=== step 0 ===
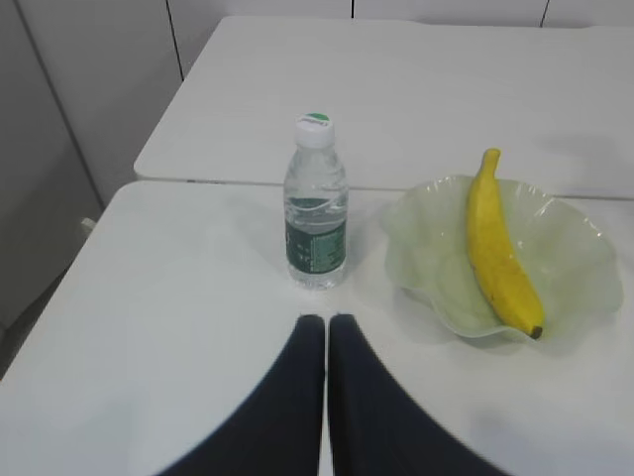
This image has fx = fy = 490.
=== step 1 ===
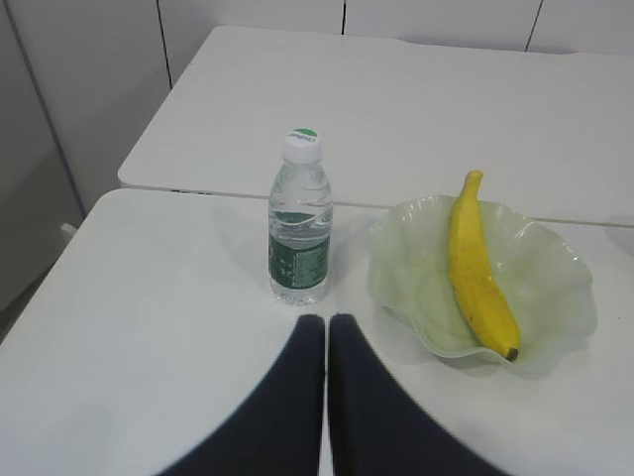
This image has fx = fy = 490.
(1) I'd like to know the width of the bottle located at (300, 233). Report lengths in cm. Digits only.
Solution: 5.5
